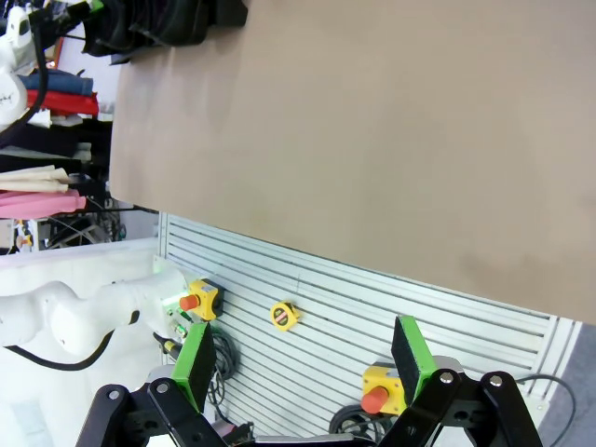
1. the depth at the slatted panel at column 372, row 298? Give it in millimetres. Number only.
590
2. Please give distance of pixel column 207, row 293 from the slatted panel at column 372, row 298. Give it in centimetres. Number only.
40.5
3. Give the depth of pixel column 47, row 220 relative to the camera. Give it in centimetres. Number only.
291.4
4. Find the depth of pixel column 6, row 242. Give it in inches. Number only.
103.6
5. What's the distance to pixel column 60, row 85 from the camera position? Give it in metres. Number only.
1.273
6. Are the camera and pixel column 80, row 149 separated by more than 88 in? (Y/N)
N.
